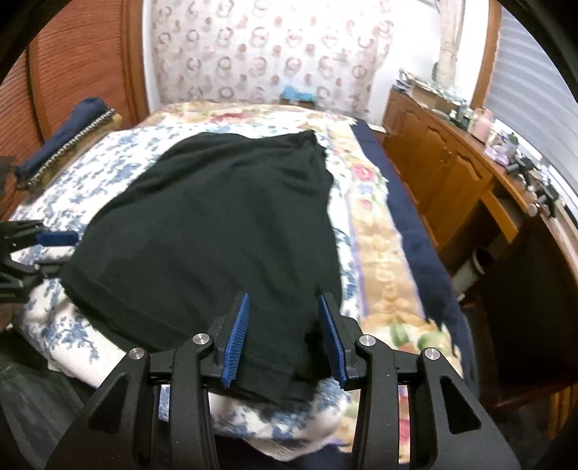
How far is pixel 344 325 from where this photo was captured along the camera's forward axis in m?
0.086

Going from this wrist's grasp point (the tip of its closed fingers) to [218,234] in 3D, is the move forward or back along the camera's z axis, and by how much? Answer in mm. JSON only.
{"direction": "forward", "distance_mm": 49}

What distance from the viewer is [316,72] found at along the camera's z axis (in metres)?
1.591

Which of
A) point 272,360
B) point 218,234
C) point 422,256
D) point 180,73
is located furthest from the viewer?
point 180,73

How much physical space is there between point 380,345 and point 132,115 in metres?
1.649

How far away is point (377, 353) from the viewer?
2.65 inches

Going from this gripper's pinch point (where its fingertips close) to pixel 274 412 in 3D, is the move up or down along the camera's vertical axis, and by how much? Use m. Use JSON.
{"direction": "down", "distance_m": 0.079}

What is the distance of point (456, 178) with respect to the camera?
0.921 metres

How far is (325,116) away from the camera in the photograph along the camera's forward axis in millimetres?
1272

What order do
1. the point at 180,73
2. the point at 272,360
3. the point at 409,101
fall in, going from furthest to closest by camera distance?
the point at 180,73 > the point at 409,101 > the point at 272,360

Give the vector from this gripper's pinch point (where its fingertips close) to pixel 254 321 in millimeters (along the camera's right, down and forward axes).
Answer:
(-19, 15, 5)

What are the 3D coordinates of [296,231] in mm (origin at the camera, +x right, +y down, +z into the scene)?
(11, -6, 180)

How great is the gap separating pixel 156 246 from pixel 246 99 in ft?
7.081

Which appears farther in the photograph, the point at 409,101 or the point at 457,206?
the point at 409,101

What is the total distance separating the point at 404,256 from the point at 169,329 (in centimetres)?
59.8

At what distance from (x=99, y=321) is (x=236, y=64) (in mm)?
2211

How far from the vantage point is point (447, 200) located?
1.012m

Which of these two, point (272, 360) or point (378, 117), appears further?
point (378, 117)

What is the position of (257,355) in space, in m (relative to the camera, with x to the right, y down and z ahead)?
(-0.015, 0.068, 0.118)

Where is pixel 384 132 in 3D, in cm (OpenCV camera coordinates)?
(98.0, -103.4, 182.5)

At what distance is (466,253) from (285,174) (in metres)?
1.346

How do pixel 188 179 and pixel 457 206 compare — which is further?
pixel 457 206

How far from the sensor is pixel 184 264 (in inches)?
6.13

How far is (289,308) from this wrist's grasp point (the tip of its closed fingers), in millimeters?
15

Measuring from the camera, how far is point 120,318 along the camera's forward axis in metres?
0.126

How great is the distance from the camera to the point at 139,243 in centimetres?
16.3

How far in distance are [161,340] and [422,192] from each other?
1.606m
